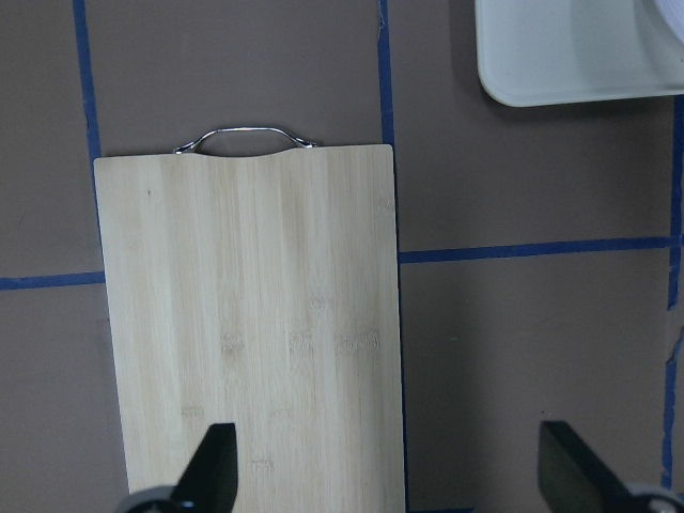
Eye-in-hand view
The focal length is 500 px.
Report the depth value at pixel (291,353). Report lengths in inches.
16.7 in.
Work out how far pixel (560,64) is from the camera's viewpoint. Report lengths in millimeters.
399 mm.
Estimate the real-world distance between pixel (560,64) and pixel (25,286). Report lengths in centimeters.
48.5 cm.
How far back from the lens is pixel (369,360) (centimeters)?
42.7 cm.
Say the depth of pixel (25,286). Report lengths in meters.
0.426 m.
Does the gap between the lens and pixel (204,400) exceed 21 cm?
Yep.
